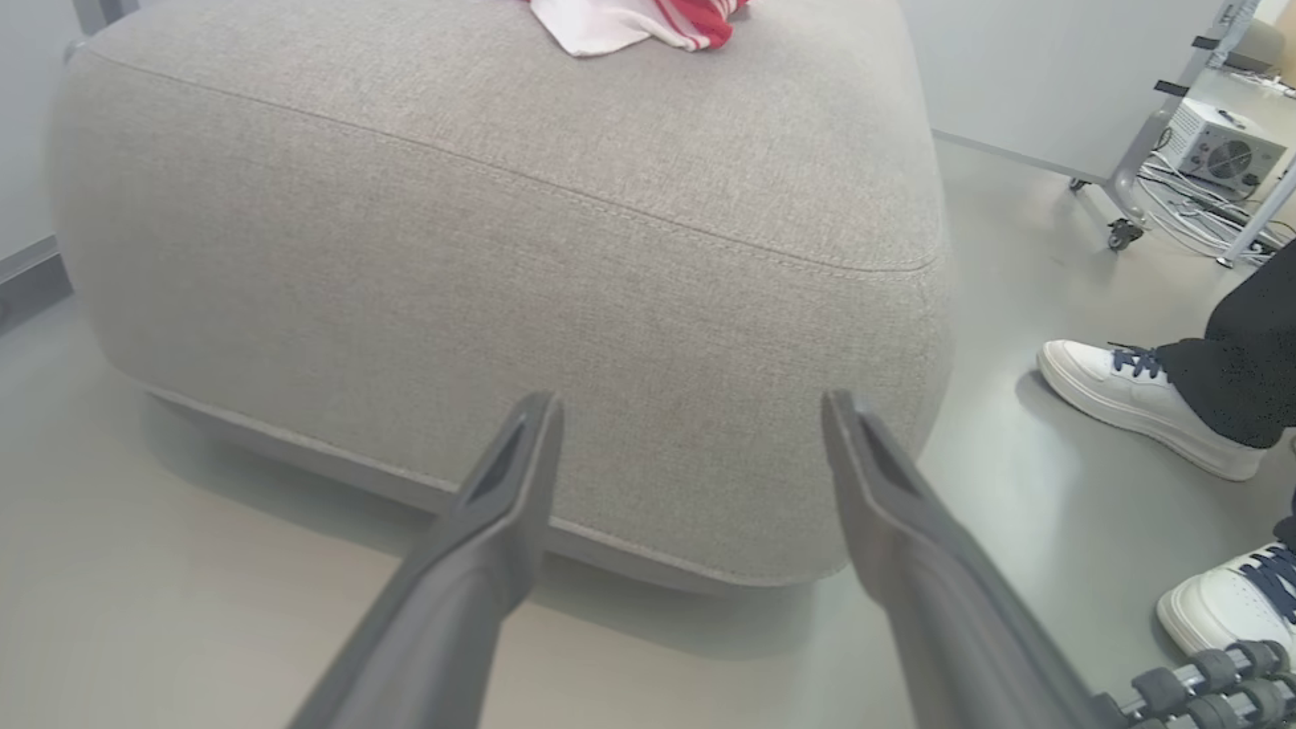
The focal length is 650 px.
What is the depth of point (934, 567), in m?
0.072
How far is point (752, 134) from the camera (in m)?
0.360
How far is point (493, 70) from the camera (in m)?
0.355
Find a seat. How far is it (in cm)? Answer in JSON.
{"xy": [492, 244], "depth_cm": 32.6}
